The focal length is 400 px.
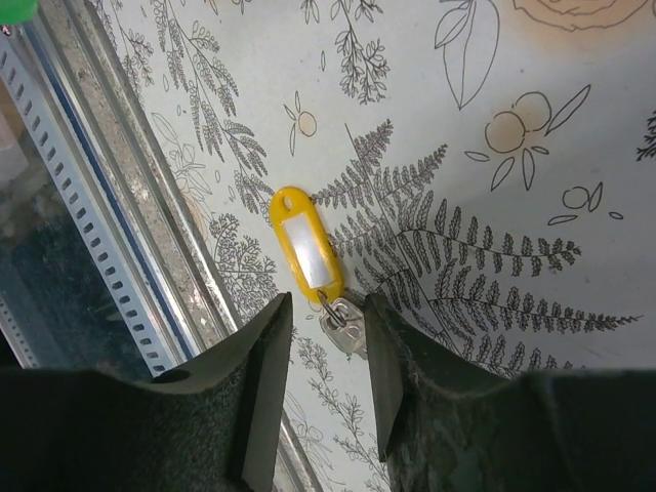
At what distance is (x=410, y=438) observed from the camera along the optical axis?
69 millimetres

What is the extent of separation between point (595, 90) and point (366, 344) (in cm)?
10.5

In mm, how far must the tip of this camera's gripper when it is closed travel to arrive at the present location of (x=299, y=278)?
23

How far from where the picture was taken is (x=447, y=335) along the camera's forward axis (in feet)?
0.453

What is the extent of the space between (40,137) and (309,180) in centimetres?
22.8

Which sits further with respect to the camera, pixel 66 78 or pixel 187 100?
pixel 66 78

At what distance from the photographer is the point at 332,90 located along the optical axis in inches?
5.16

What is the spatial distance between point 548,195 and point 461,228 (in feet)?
0.084

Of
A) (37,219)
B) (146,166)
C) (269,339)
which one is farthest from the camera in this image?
(37,219)

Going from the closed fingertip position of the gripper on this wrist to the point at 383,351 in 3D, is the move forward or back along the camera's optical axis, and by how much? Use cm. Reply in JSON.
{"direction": "back", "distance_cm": 4.9}

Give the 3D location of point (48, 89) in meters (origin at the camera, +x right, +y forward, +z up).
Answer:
(-0.171, 0.240, 0.097)

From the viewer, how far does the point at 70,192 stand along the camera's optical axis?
0.271 meters

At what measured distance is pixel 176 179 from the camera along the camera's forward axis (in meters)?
0.198

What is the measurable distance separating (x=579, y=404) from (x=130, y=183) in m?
0.240

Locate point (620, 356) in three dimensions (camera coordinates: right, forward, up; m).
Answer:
(0.079, 0.108, -0.029)

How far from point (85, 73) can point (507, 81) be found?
216mm

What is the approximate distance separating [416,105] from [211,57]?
89mm

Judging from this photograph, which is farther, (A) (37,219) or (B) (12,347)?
(B) (12,347)

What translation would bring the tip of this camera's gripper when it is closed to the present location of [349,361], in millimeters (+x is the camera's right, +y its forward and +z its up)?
(8, 23, -29)

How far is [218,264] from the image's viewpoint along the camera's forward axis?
203 millimetres

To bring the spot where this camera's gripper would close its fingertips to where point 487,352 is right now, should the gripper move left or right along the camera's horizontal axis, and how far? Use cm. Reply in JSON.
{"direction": "right", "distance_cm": 5.2}

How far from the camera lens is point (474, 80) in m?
0.106

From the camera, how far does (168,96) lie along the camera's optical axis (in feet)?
0.592

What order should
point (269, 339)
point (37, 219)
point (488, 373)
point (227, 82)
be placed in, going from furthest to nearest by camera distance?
point (37, 219) → point (227, 82) → point (269, 339) → point (488, 373)

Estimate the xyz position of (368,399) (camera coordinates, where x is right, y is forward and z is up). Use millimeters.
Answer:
(16, 173, -64)

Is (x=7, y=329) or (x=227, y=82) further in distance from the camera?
(x=7, y=329)

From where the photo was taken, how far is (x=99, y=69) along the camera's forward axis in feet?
0.671
